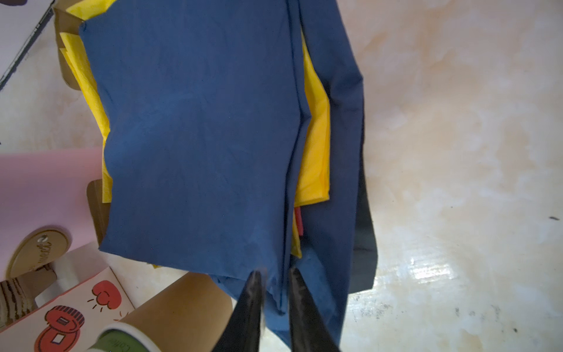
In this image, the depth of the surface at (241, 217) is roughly 12.5 cm.
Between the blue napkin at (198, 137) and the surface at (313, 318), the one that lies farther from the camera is the blue napkin at (198, 137).
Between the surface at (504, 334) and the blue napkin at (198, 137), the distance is 25.1 cm.
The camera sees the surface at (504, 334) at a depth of 13.8 cm.
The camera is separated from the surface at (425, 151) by 13.8 cm.
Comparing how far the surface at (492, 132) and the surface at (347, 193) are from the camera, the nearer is the surface at (347, 193).
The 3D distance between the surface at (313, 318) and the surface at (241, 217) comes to 7.1 cm.
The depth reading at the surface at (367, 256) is 10.8 cm.
